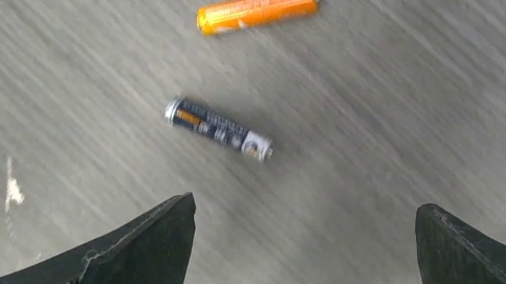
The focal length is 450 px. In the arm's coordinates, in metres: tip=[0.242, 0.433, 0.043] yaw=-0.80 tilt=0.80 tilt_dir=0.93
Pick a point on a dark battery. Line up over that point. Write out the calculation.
Dark battery: at (187, 114)
Where the gripper would land: (314, 196)
Error right in the picture ~ -0.046 m
Error up in the picture ~ 0.031 m
Picture right, in the arm's axes = (cos(yaw), sin(yaw)) = (cos(-0.80), sin(-0.80)) = (0.697, -0.717)
Picture up, in the arm's axes = (-sin(yaw), cos(yaw)) = (0.717, 0.697)
Move = error right * picture right + error up * picture up = -0.046 * (0.697, -0.717) + 0.031 * (0.717, 0.697) = (-0.010, 0.055) m
Target = tip + move = (0.242, 0.433) + (-0.010, 0.055) = (0.232, 0.488) m
Length of the move = sqrt((-0.010)**2 + 0.055**2) = 0.056 m
Lined up before moving (within 0.02 m)? 0.056 >= 0.02, so no
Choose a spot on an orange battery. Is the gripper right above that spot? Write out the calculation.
Orange battery: at (251, 11)
Where the gripper would land: (314, 196)
Error right in the picture ~ -0.021 m
Error up in the picture ~ 0.068 m
Picture right, in the arm's axes = (cos(yaw), sin(yaw)) = (cos(-0.80), sin(-0.80)) = (0.697, -0.717)
Picture up, in the arm's axes = (-sin(yaw), cos(yaw)) = (0.717, 0.697)
Move = error right * picture right + error up * picture up = -0.021 * (0.697, -0.717) + 0.068 * (0.717, 0.697) = (0.034, 0.062) m
Target = tip + move = (0.242, 0.433) + (0.034, 0.062) = (0.276, 0.495) m
Length of the move = sqrt(0.034**2 + 0.062**2) = 0.071 m
Lined up (within 0.02 m)? 0.071 >= 0.02, so no
